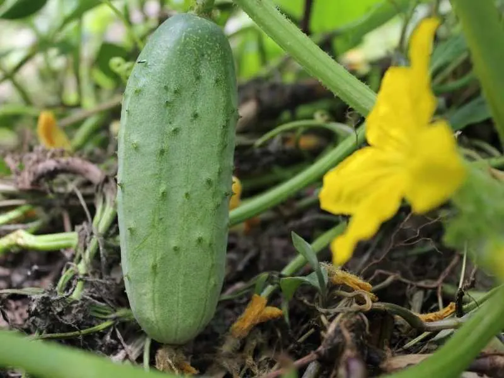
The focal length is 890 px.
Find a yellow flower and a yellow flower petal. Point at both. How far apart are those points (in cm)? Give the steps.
Yellow flower: pixel (396, 154), depth ~ 23.7 cm
Yellow flower petal: pixel (423, 69), depth ~ 22.8 cm
Gap across the image ~ 2.2 cm
Depth gap = 23.7 - 22.8 = 0.9 cm
Straight-line distance = sqrt(gap across the image**2 + depth gap**2) = sqrt(2.2**2 + 0.9**2) = 2.4 cm
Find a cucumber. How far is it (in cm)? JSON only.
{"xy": [177, 177], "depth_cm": 29.2}
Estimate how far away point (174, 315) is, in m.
0.294
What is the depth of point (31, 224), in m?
0.378
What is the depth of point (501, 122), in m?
0.244
